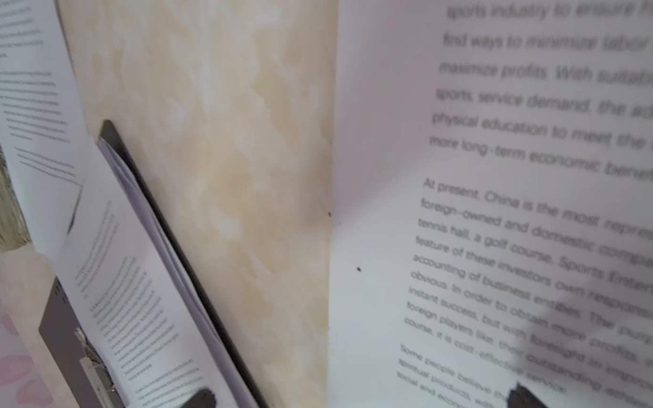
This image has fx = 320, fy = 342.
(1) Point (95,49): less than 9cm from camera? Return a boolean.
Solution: False
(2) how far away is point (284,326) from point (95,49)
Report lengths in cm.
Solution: 19.0
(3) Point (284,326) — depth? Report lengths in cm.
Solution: 16.2
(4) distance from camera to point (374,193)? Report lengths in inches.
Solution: 4.5
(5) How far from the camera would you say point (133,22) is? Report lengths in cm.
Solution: 17.9
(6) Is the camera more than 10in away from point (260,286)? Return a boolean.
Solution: False
